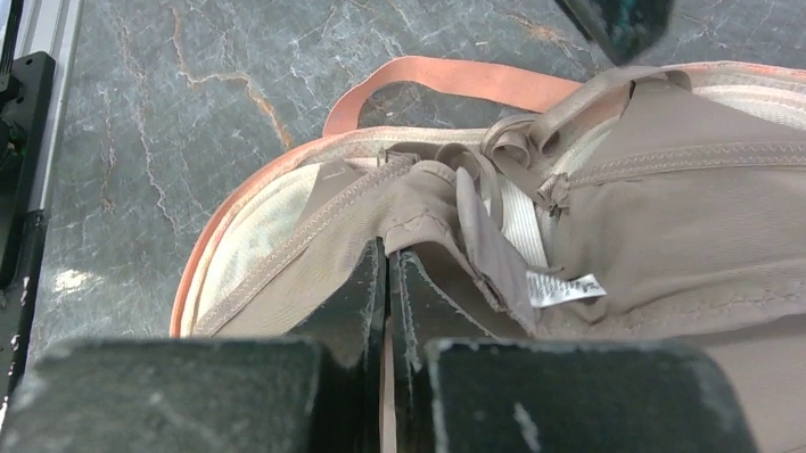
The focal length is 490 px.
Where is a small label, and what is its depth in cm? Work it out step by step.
Location: (552, 289)
Endpoints: (530, 290), (596, 279)
Span in pixels = √((596 − 530)² + (290 − 279)²) = 67 px
Actual span ≈ 2.3 cm
Depth = focal length × actual span ÷ span in pixels = 490 × 2.3 ÷ 67 = 16.8 cm
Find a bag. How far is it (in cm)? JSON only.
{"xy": [657, 212], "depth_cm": 16.7}
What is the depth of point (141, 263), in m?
0.282
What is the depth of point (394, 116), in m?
0.290
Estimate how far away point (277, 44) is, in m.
0.342
